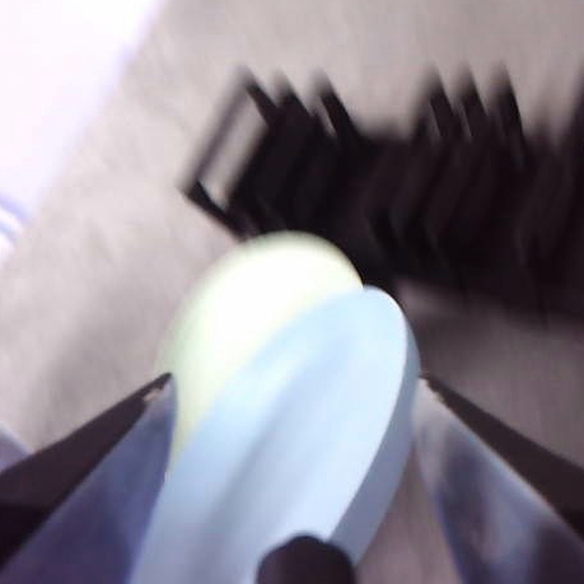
Which side, right or left, should the arm veer to deliberately nudge the rack located at (452, 190)? right
If the hand sits mid-frame, which side of it, right or left, has more room to spare because of the rack located at (452, 190)? left
